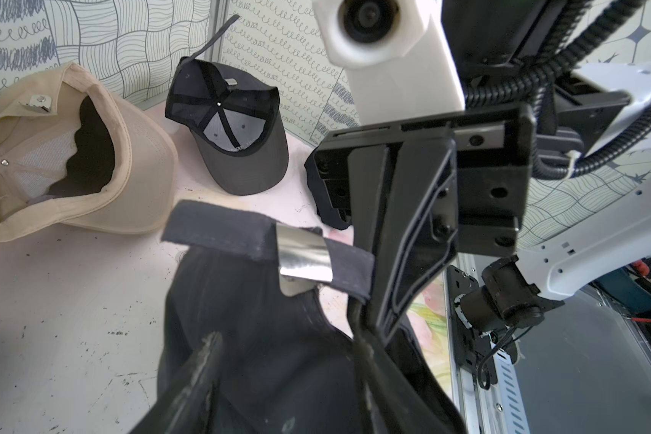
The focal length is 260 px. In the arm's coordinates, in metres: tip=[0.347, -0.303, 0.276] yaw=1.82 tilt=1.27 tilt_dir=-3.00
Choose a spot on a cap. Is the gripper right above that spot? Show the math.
Cap: at (63, 157)
Going straight down, the gripper lands at: (212, 427)
Gap right in the picture: about -0.277 m
Gap up in the picture: about 0.279 m
Picture right, in the arm's axes = (cos(yaw), sin(yaw)) = (cos(1.82), sin(1.82)) = (-0.247, 0.969)
Picture up, in the arm's axes = (-sin(yaw), cos(yaw)) = (-0.969, -0.247)
Move = gap right * picture right + gap up * picture up = -0.277 * (-0.247, 0.969) + 0.279 * (-0.969, -0.247) = (-0.202, -0.337) m
New position = tip + move = (0.347, -0.303) + (-0.202, -0.337) = (0.145, -0.640) m
Length of the move = sqrt((-0.202)^2 + (-0.337)^2) = 0.393 m
Lined up (within 0.02 m)? 0.393 >= 0.02, so no
